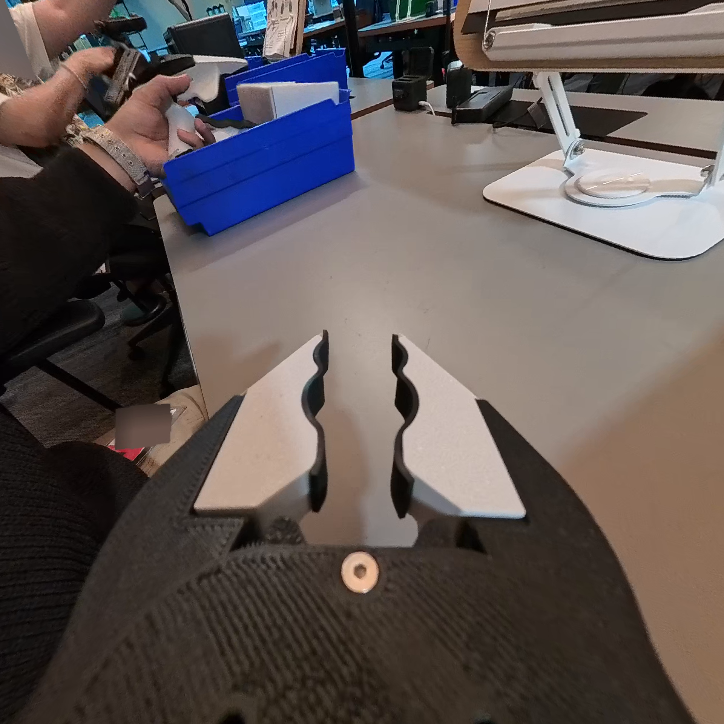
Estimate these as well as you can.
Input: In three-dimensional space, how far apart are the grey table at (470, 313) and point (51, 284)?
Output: 434 millimeters
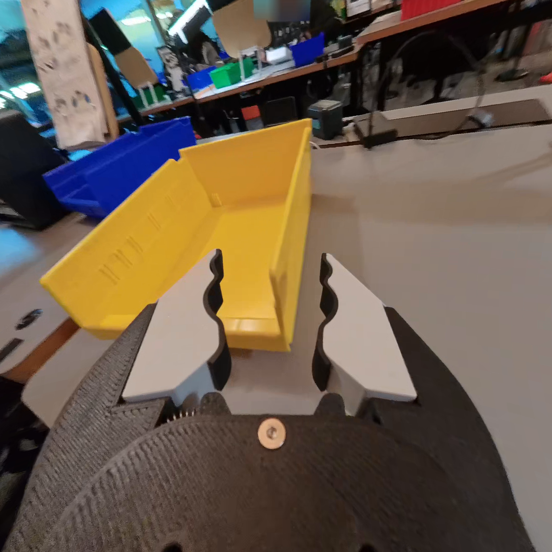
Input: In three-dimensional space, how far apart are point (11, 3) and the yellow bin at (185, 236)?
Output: 7981 millimeters
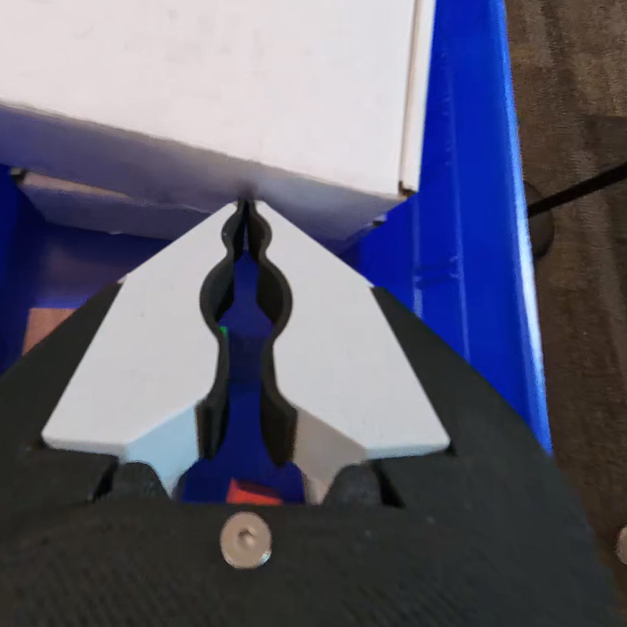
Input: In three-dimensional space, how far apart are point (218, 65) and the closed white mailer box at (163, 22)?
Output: 22 millimeters
